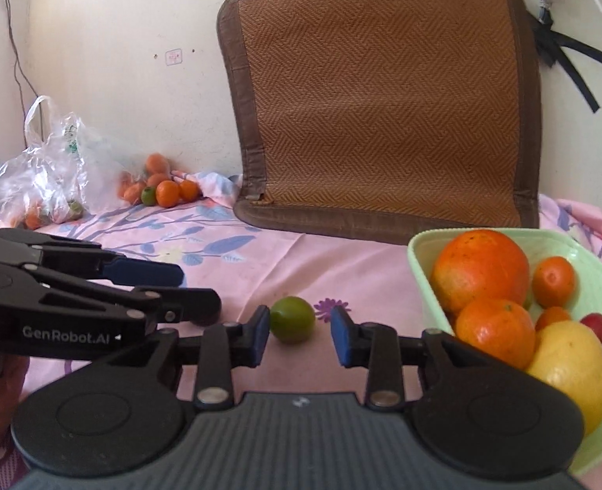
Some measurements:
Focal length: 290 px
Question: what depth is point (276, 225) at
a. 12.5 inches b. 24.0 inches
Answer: a

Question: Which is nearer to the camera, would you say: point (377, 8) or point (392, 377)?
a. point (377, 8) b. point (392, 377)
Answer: b

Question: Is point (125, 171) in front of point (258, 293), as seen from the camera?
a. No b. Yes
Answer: a

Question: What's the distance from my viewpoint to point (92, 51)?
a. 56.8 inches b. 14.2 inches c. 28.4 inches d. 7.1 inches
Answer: b

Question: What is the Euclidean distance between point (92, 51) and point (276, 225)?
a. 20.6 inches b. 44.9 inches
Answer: a

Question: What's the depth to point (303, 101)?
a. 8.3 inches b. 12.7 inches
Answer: b

